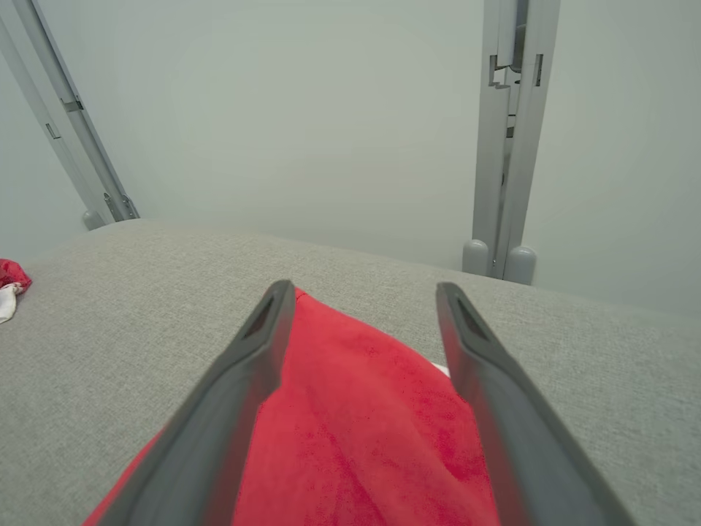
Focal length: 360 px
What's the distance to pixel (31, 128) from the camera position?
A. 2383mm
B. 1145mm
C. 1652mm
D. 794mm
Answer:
D. 794mm
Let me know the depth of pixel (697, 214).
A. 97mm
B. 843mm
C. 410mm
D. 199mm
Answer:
C. 410mm
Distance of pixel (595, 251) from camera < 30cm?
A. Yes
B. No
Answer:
B. No
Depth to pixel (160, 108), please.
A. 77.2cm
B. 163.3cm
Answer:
A. 77.2cm
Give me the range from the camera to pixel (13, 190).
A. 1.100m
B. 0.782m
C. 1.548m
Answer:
B. 0.782m
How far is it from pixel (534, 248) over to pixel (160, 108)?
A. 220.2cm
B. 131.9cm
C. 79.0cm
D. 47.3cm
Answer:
C. 79.0cm
